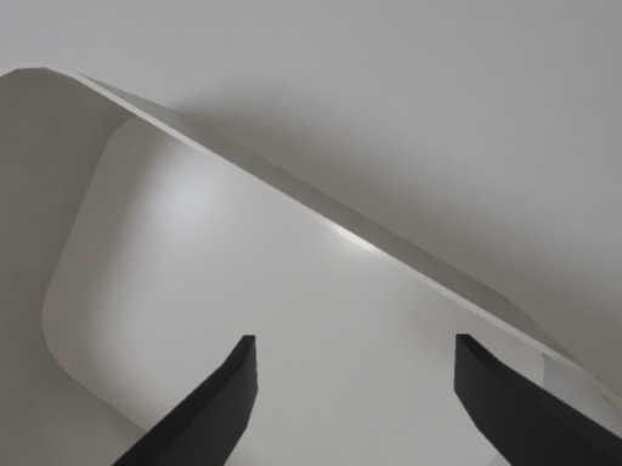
depth of the bin at pixel [210, 267]
A rough figure will do.
22 centimetres
Depth to point [544, 79], please. A rough figure will do.
17 centimetres
Need depth of point [384, 107] from the camera. A rough figure will do.
19 centimetres
Looking at this photo, what's the depth of point [536, 168]? A rough figure will do.
18 centimetres
distance from camera to point [396, 60]? A rough figure will do.
18 centimetres
